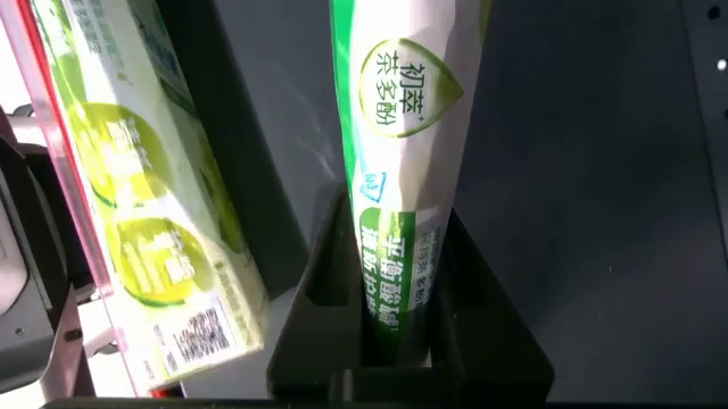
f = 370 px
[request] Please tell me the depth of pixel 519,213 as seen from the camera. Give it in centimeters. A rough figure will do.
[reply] Around 19 centimeters.
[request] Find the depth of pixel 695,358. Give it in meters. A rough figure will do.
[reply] Around 0.21 meters.
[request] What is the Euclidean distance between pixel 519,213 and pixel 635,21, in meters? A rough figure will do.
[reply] Around 0.12 meters.
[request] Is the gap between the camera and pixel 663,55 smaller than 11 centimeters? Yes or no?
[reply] No.
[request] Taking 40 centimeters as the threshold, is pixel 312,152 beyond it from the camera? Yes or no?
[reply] No.
